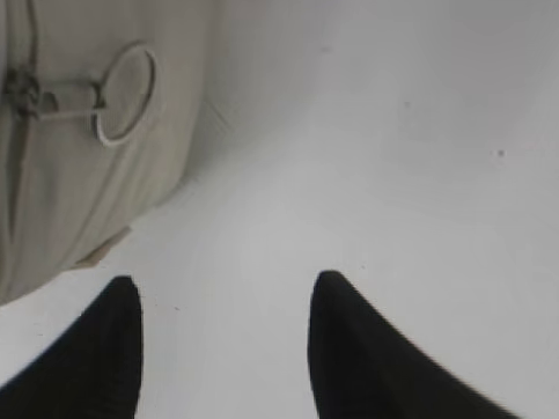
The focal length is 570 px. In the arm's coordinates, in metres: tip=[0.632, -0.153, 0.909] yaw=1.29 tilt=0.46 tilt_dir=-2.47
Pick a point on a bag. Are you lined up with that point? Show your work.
Bag: pixel (32, 73)
Where the gripper would land: (335, 213)
Error right in the picture: about -0.053 m
Error up in the picture: about 0.053 m
Picture right, in the arm's axes = (cos(yaw), sin(yaw)) = (cos(1.29), sin(1.29)) = (0.277, 0.961)
Picture up, in the arm's axes = (-sin(yaw), cos(yaw)) = (-0.961, 0.277)
Move = error right * picture right + error up * picture up = -0.053 * (0.277, 0.961) + 0.053 * (-0.961, 0.277) = (-0.066, -0.036) m
Target = tip + move = (0.632, -0.153) + (-0.066, -0.036) = (0.566, -0.189) m
Length of the move = sqrt((-0.066)^2 + (-0.036)^2) = 0.075 m
Lined up (within 0.02 m)? 0.075 >= 0.02, so no
